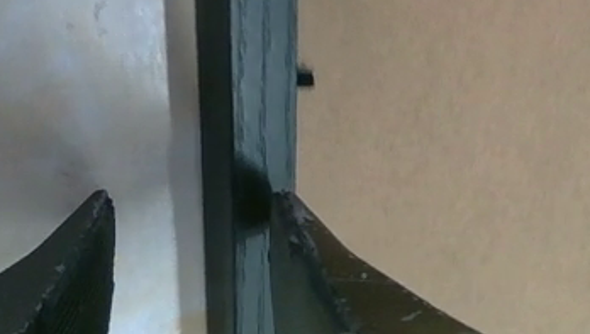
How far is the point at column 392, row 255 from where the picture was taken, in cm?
19.7

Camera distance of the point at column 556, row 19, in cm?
19.9

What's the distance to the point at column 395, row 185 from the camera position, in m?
0.190

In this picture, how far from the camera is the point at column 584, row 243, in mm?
241

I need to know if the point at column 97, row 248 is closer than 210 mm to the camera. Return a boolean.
true

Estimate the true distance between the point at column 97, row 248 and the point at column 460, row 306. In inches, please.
5.1

